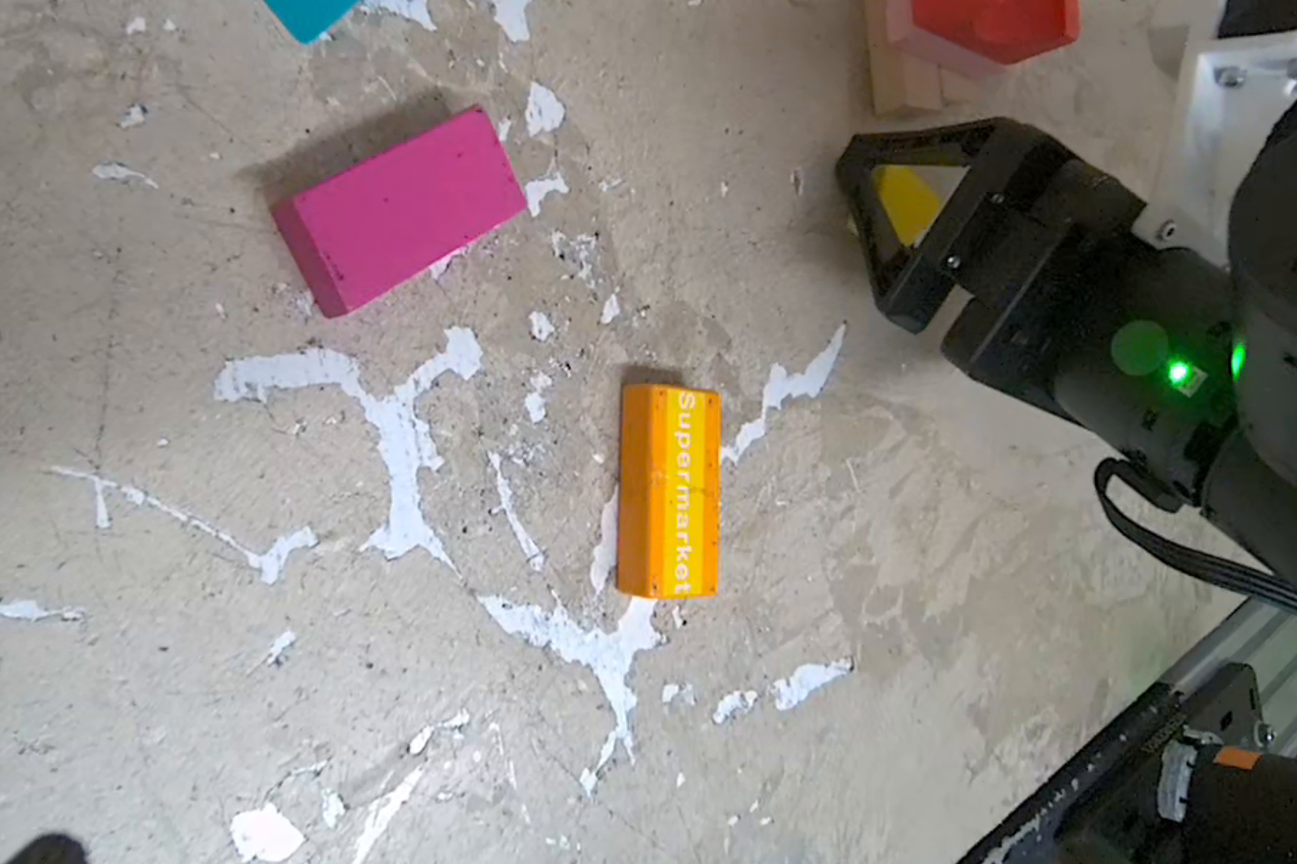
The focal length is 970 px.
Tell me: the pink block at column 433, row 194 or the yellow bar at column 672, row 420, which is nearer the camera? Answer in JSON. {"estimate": "pink block"}
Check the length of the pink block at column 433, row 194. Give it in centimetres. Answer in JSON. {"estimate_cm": 6.2}
